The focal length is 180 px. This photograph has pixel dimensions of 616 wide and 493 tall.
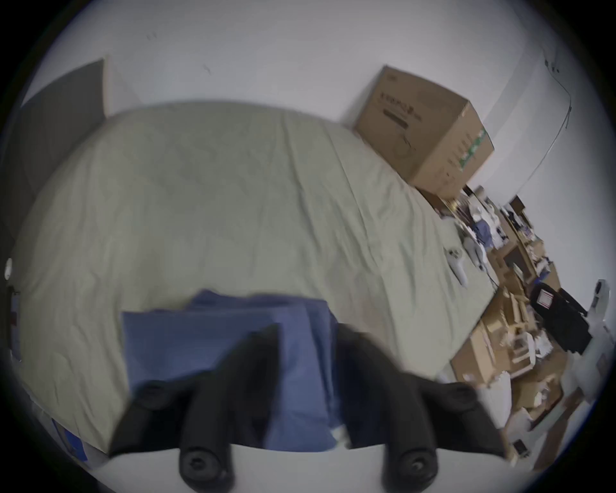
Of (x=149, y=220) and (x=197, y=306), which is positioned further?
(x=149, y=220)

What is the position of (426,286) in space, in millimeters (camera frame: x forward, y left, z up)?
(352, -269, -89)

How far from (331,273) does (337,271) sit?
0.040 feet

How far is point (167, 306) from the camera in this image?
0.562 feet

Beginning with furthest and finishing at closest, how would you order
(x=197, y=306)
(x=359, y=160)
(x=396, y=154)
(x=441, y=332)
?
(x=396, y=154), (x=359, y=160), (x=441, y=332), (x=197, y=306)

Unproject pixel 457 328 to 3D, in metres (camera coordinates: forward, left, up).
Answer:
(0.312, -0.358, -0.195)

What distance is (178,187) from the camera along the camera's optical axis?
27.4 cm

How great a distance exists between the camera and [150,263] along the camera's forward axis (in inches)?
7.41

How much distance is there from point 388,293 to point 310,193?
10.23 inches

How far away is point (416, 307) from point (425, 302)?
0.040 meters

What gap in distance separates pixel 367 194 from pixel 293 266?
33.2cm

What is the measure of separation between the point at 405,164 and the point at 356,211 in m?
0.557

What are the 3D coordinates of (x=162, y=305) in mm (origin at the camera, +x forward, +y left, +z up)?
(169, 177, -70)

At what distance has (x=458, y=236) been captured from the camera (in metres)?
0.644

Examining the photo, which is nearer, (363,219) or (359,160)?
(363,219)

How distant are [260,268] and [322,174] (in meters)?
0.320

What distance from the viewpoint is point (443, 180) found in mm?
745

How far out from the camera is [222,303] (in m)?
0.197

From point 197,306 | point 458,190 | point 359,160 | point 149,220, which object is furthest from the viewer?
point 458,190

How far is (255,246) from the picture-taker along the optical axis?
0.866ft

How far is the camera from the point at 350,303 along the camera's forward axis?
0.263 metres

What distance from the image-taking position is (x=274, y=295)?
23.3cm

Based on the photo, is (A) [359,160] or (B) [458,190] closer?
(A) [359,160]
